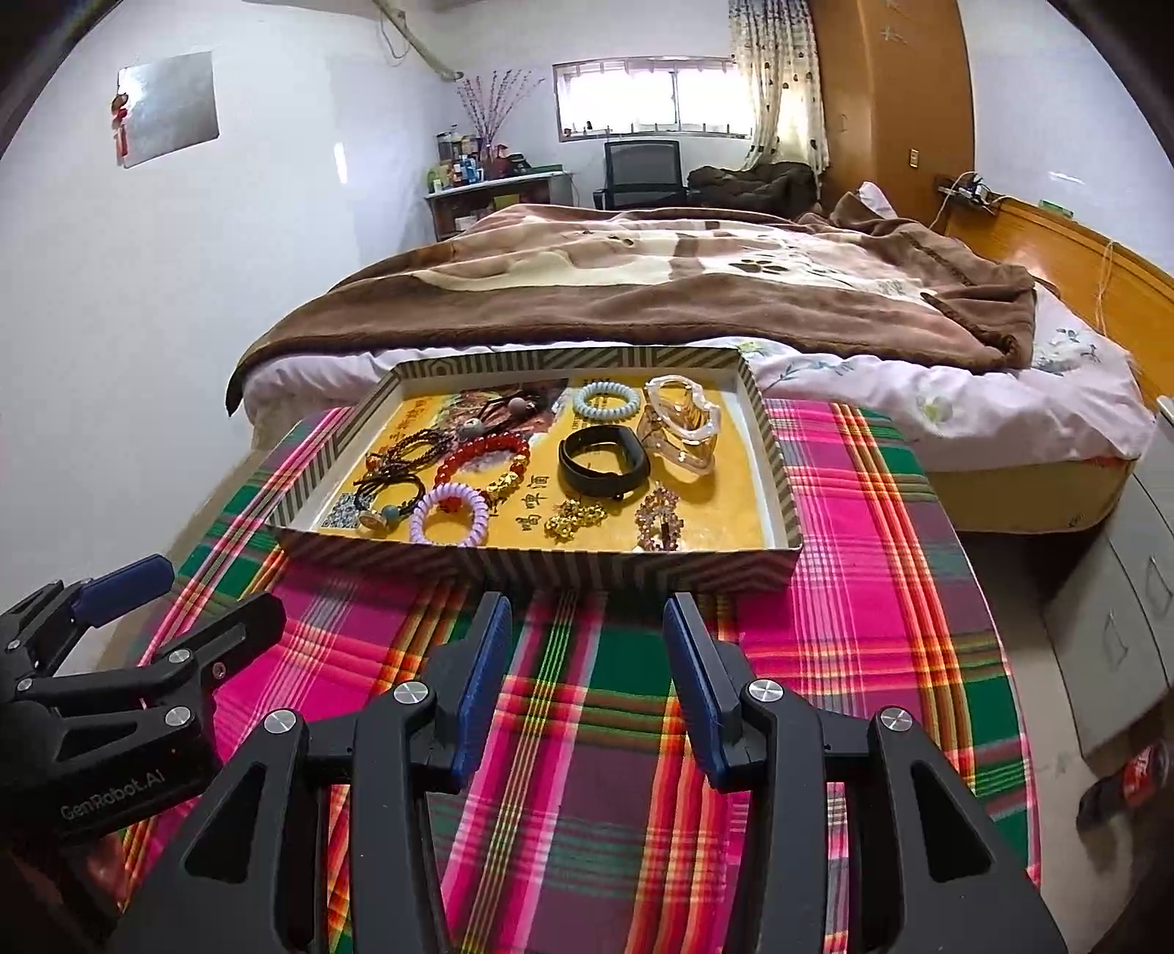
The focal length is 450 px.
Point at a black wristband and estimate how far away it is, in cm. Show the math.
Pixel: (588, 481)
Opposite edges: (563, 477), (642, 446)
Size in pixels = sqrt((642 - 563)^2 + (477 - 446)^2) = 85 px
Actual size ≈ 5.4 cm
Distance = focal length * actual size / size in pixels = 450 * 5.4 / 85 = 28.6 cm
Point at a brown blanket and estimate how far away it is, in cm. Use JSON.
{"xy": [743, 289], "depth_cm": 73.8}
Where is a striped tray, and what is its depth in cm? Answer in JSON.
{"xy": [715, 571], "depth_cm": 21.1}
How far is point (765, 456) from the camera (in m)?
0.278
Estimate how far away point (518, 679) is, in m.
0.200
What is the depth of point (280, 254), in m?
1.205
